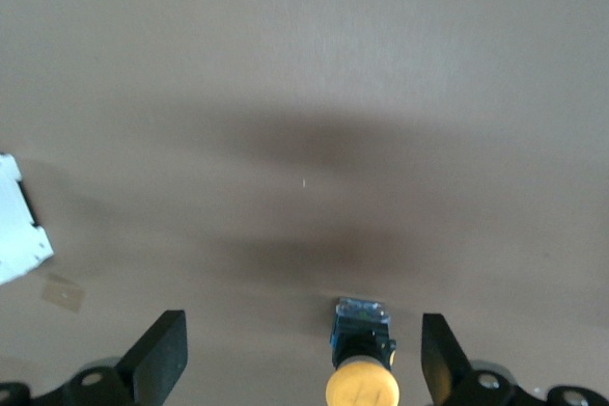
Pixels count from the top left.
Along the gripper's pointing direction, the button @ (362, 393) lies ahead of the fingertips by 0.04m.
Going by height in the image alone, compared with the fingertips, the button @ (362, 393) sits lower.
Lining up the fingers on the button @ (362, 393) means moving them 0.03m to the right and 0.06m down.
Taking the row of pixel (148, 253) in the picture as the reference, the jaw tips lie below it.
